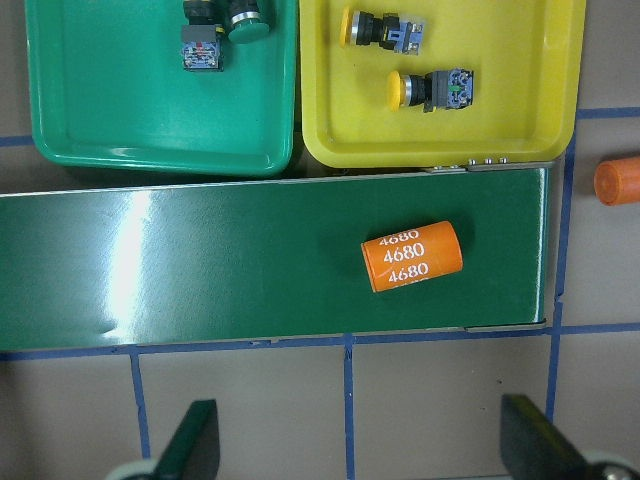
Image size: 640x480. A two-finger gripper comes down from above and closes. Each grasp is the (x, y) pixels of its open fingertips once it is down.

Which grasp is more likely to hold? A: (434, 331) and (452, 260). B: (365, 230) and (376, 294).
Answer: B

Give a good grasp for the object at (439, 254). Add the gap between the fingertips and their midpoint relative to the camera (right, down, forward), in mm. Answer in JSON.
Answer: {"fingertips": [[403, 218], [416, 288]], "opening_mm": 68, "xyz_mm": [81, 13, 430]}

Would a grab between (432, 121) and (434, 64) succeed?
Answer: Yes

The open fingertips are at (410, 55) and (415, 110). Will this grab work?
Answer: No

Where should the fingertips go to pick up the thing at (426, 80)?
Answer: [[425, 123], [427, 62]]

